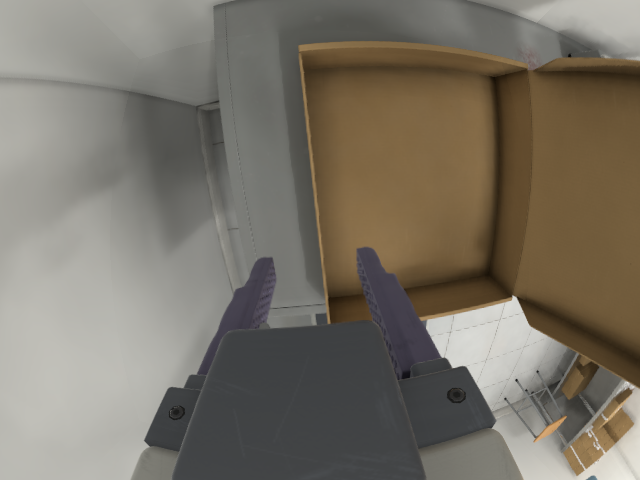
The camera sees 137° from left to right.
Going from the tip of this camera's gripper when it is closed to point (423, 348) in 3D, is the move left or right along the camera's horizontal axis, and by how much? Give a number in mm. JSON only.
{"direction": "right", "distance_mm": 37}

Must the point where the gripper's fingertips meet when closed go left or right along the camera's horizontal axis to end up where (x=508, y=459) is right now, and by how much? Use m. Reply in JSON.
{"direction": "right", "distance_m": 0.039}

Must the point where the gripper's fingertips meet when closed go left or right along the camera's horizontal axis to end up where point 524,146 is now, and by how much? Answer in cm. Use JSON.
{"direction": "right", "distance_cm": 28.1}

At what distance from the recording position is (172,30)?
0.29 meters

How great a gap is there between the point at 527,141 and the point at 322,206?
11.95 inches

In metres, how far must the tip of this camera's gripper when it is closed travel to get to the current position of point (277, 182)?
0.21

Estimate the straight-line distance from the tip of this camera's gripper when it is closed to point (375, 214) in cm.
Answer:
22.1

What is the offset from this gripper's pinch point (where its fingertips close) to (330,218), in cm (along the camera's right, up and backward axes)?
(1.7, 4.5, -20.0)

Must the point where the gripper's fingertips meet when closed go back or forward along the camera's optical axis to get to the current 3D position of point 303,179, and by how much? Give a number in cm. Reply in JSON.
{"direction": "forward", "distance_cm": 18.3}

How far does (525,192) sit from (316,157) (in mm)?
297

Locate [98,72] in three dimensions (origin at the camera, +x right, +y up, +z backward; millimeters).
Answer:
(-432, 326, -318)

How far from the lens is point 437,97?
0.31 m

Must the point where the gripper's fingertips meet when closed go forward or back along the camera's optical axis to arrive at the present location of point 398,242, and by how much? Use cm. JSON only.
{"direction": "forward", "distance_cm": 21.6}

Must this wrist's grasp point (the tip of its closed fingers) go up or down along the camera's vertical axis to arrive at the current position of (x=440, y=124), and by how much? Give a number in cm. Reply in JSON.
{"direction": "up", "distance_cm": 17.6}

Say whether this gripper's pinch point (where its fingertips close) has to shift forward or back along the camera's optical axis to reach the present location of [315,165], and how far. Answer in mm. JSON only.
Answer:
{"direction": "forward", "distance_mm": 174}

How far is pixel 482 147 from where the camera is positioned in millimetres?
333

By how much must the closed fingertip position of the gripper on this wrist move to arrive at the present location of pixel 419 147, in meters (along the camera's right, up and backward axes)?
(0.139, 0.142, -0.167)

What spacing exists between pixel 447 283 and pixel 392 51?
1.158ft

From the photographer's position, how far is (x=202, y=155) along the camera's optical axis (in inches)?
38.91

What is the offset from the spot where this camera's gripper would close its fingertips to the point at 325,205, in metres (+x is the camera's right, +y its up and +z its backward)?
(0.010, 0.062, -0.194)
